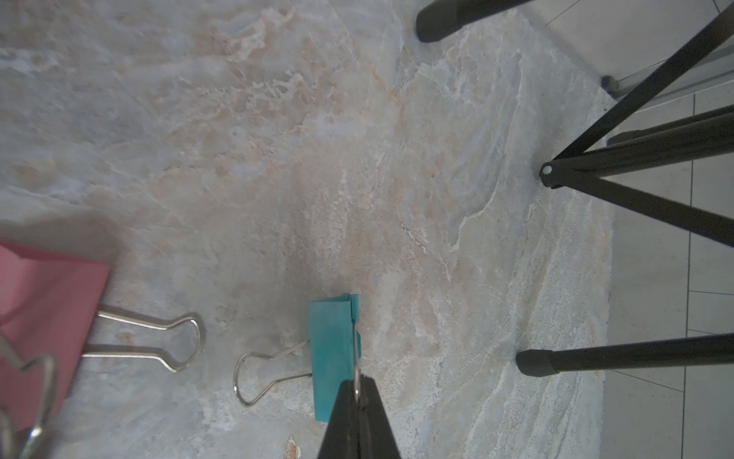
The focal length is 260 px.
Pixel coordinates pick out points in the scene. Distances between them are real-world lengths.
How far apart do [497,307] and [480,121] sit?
133mm

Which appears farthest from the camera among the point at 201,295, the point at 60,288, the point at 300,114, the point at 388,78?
the point at 388,78

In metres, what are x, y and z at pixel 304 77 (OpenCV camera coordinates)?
(-0.027, -0.080, 0.133)

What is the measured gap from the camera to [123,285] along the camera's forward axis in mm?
100

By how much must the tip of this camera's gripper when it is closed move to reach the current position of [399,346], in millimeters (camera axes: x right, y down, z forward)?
(26, 8, 63)

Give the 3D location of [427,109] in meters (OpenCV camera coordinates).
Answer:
(0.048, -0.082, 0.170)

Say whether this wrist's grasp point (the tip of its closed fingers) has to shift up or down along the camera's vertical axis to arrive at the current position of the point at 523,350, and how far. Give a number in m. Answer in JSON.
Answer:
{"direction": "down", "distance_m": 0.033}

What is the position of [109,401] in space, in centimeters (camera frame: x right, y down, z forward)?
(-9.4, 5.6, 9.8)

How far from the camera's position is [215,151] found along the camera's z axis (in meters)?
0.12

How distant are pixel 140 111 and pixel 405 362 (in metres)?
0.18

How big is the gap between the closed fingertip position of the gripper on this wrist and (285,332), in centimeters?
4.9

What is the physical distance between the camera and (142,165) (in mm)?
103

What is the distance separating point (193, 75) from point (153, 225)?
62 mm

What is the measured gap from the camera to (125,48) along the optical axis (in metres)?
0.10

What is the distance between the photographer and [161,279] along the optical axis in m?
0.11

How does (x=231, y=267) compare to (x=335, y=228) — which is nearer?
(x=231, y=267)

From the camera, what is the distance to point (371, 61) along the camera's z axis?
0.15 m

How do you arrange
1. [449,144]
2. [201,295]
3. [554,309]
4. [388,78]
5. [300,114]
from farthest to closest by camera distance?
[554,309], [449,144], [388,78], [300,114], [201,295]

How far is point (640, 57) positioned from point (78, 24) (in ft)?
1.52

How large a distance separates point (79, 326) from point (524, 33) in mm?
333

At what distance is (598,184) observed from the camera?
17.3 cm

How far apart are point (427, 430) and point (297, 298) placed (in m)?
0.12

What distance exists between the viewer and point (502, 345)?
0.20 meters

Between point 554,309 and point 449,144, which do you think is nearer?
point 449,144

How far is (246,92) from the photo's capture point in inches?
4.75

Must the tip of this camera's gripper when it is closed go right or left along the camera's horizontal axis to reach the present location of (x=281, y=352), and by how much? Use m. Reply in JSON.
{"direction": "left", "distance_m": 0.037}

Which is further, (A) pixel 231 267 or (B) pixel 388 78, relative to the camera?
(B) pixel 388 78
